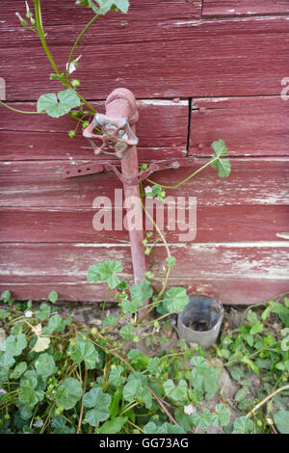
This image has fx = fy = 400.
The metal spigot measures 73 millimetres across.
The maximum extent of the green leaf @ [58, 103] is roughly 66 millimetres.
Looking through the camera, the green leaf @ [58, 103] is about 647 millimetres away.
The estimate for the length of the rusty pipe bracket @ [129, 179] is 259 millimetres.
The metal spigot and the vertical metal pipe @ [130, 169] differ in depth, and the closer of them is the metal spigot.
